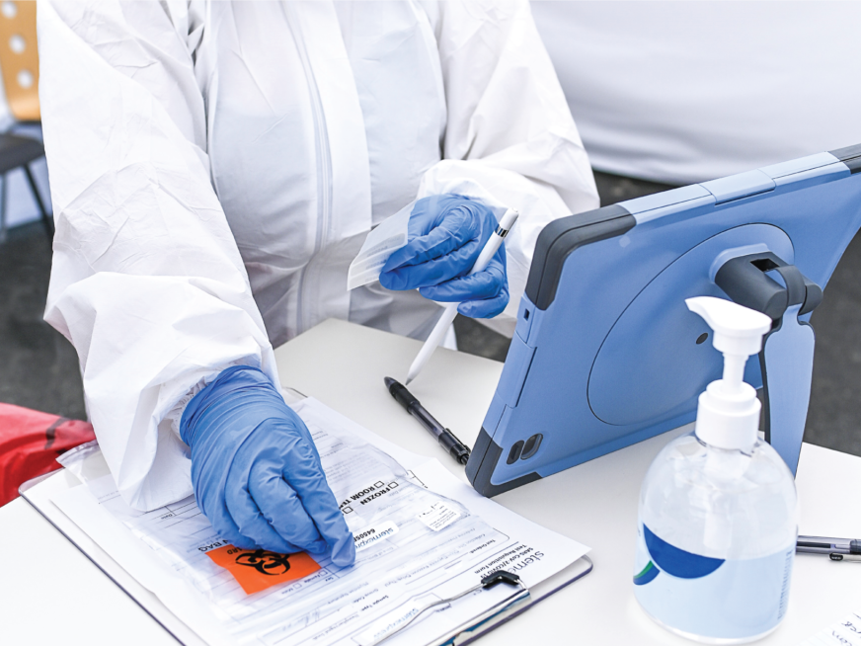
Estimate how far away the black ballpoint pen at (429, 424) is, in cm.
76.2
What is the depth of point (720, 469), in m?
0.478
